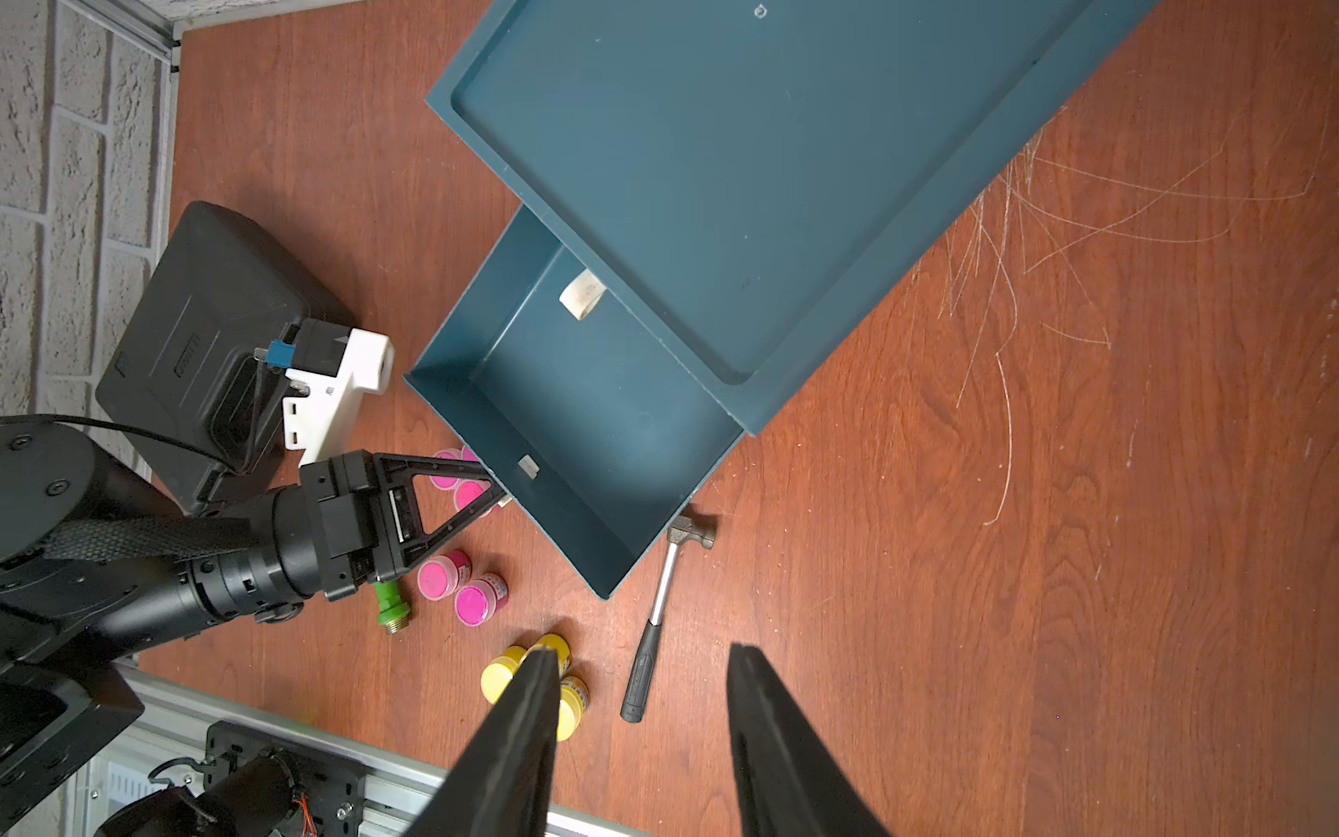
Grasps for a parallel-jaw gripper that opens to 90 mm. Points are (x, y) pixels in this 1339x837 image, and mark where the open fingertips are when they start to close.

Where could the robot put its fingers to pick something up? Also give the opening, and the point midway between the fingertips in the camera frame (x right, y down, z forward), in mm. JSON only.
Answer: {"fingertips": [[481, 635], [495, 555]], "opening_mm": 70, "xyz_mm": [-142, 154, 420]}

